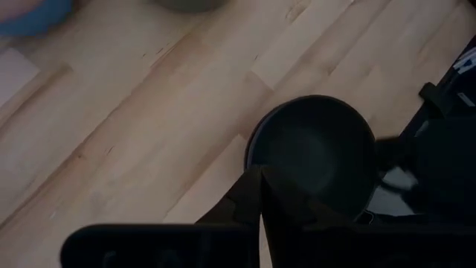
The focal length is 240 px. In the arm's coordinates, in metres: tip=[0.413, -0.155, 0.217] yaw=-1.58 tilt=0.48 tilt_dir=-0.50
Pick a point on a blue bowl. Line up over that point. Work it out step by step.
Blue bowl: pixel (25, 28)
Going straight down, the gripper lands at: (208, 162)
Gap right in the image: about -0.203 m
Gap up in the image: about 0.149 m
Image right, in the arm's axes = (cos(yaw), sin(yaw)) = (cos(-1.58), sin(-1.58)) = (-0.009, -1.000)
Image up, in the arm's axes = (-sin(yaw), cos(yaw)) = (1.000, -0.009)
Move = gap right * image right + gap up * image up = -0.203 * (-0.009, -1.000) + 0.149 * (1.000, -0.009) = (0.151, 0.202) m
New position = tip + move = (0.413, -0.155) + (0.151, 0.202) = (0.564, 0.047) m
Distance to move = sqrt(0.151^2 + 0.202^2) = 0.252 m
Lined up before the move (within 0.02 m)? 0.252 >= 0.02, so no
